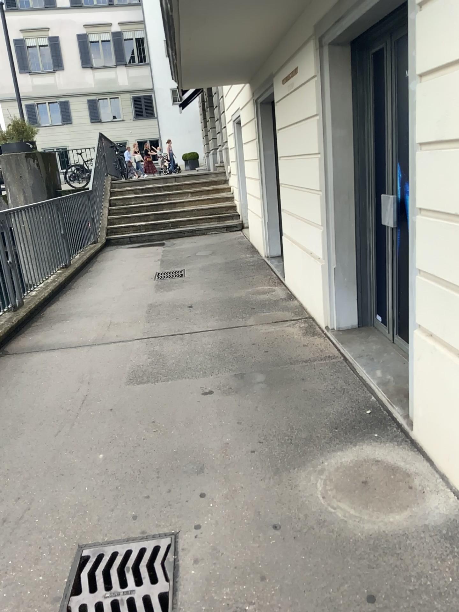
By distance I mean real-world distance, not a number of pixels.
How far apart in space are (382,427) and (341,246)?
1.63m

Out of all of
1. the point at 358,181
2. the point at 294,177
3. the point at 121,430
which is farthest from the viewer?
the point at 294,177

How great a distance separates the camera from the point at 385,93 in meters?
3.22

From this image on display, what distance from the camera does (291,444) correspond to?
2.60 m

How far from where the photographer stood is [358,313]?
4.00m

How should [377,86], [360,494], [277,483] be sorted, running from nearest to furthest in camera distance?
1. [360,494]
2. [277,483]
3. [377,86]

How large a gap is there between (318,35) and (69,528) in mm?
3362

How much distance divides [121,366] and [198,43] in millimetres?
2905

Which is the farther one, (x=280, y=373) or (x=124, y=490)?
(x=280, y=373)

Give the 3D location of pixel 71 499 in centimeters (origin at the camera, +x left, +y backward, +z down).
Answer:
(72, -234, 93)

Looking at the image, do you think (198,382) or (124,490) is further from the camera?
(198,382)

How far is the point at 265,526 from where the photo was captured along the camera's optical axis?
80.8 inches

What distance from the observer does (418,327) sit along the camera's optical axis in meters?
2.36

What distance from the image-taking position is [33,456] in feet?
8.93

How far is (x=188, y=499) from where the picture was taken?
2.27 metres

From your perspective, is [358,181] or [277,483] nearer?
[277,483]

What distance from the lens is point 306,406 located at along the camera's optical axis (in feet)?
9.74

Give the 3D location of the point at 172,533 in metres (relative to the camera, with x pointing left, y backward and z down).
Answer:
(0.23, -2.07, 0.96)

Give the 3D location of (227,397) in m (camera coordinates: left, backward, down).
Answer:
(0.01, -3.20, 0.62)

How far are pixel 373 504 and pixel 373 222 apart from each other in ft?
7.27

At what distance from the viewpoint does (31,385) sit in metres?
3.65

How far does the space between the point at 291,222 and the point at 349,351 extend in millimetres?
1756

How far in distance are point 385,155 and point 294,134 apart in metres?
1.28
